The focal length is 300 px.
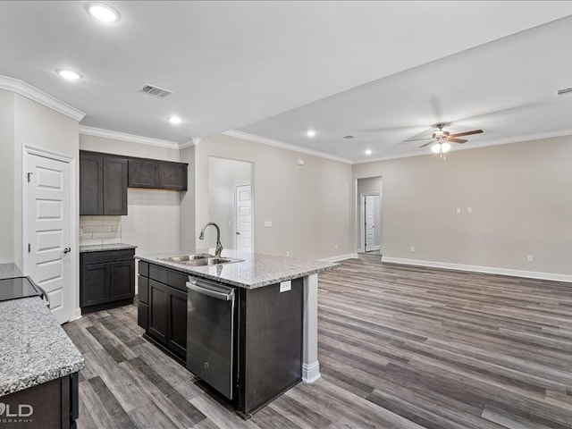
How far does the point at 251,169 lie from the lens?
19.9 feet

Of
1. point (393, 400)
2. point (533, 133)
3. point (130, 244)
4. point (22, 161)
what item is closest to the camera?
point (393, 400)

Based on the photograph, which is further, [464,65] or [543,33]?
[464,65]

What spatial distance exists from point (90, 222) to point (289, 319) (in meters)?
3.92

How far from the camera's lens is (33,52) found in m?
2.47

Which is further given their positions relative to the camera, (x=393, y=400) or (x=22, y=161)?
(x=22, y=161)

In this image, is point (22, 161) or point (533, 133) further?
point (533, 133)

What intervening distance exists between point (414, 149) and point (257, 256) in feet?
18.9

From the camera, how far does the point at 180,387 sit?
93.9 inches

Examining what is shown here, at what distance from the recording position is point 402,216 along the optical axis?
26.1 ft

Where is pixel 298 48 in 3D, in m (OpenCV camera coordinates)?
(0.10, -1.33, 2.37)

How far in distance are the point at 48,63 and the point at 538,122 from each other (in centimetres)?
706

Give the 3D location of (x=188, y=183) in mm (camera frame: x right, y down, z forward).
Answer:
(-1769, -557, 5336)

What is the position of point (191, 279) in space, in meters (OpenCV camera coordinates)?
(-0.78, 0.54, 2.44)

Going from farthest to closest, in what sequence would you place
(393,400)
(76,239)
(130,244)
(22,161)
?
(130,244), (76,239), (22,161), (393,400)

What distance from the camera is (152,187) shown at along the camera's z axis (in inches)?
197

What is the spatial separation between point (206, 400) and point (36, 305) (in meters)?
1.36

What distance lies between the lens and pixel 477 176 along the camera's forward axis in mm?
6719

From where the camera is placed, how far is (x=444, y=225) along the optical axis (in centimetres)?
722

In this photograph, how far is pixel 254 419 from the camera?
200 cm

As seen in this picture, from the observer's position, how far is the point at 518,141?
6.21 m

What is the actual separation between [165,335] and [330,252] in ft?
18.4

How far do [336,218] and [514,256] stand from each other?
4062 millimetres
